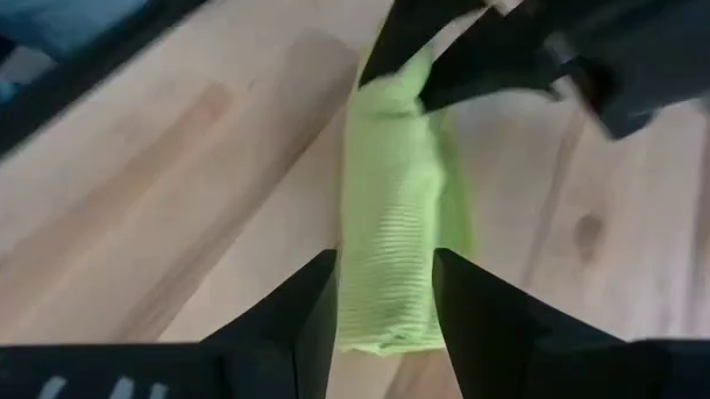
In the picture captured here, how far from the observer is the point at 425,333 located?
0.144 meters

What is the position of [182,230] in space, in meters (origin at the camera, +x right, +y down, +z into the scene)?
(-0.073, 0.013, 0.158)

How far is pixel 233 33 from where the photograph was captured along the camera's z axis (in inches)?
7.97

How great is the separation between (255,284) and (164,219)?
1.85 inches

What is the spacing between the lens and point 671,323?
206 millimetres

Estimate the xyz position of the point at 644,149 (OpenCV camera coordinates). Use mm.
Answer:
(194, -33, 254)

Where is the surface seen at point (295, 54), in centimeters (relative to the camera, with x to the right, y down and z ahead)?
(-3.3, -8.0, 20.8)

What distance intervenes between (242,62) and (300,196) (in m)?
0.080

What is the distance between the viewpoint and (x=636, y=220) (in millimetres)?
228

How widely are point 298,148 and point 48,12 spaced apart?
141 millimetres

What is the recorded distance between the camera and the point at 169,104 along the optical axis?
0.177m

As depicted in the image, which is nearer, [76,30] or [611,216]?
[76,30]

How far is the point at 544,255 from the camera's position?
201 millimetres

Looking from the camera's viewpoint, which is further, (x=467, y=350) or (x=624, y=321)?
(x=624, y=321)

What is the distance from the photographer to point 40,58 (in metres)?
0.173

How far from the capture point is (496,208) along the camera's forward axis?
204mm

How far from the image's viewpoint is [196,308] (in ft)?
0.486

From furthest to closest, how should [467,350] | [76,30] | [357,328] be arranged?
1. [76,30]
2. [357,328]
3. [467,350]

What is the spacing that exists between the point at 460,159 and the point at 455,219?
0.036 meters

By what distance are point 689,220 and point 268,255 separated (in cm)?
26.0

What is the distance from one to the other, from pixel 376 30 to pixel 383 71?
3.13 inches

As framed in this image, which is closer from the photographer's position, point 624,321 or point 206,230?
point 206,230

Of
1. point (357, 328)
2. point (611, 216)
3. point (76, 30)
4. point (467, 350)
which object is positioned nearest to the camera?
point (467, 350)
